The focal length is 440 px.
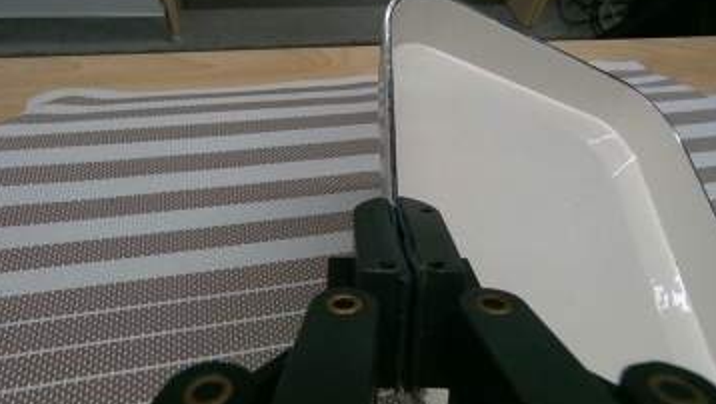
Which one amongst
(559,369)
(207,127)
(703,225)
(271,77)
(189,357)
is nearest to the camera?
(559,369)

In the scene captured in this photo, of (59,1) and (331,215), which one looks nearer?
(331,215)

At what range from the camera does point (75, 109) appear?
0.789 feet

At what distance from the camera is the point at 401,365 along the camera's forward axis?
3.21 inches

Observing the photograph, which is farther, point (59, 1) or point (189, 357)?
point (59, 1)

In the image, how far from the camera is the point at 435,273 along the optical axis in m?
0.078

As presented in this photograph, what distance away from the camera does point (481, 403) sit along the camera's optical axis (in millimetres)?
67

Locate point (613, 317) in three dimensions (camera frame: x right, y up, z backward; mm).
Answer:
(101, -46, -172)

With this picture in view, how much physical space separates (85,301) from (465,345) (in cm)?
16.4

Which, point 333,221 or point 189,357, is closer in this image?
point 189,357

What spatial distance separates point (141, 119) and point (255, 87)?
7.7 cm

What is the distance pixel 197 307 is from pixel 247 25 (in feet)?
4.284

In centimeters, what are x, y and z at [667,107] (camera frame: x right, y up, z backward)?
(20.8, 6.4, -29.5)

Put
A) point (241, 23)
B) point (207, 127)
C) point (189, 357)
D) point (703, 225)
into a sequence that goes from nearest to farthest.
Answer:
point (189, 357)
point (703, 225)
point (207, 127)
point (241, 23)

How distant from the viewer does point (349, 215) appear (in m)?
0.211

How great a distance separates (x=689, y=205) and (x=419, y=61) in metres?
0.137

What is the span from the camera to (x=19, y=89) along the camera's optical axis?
264mm

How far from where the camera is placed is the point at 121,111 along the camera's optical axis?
9.52 inches

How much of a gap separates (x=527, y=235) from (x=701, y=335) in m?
0.080

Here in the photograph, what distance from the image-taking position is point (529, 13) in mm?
1486

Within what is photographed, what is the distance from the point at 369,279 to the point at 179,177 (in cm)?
16.4

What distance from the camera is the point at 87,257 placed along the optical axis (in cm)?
18.2

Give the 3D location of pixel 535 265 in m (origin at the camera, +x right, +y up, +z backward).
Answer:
(0.070, -0.025, -0.172)
